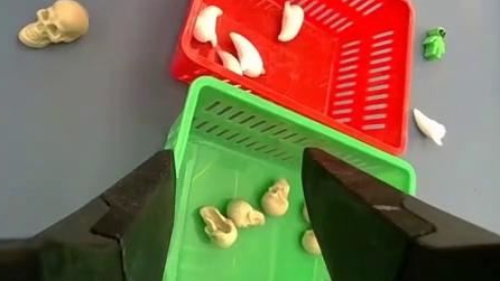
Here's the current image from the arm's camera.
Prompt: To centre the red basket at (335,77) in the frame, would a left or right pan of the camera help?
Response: right

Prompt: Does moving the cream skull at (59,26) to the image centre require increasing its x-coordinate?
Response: yes

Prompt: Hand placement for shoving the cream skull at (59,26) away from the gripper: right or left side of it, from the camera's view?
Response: right

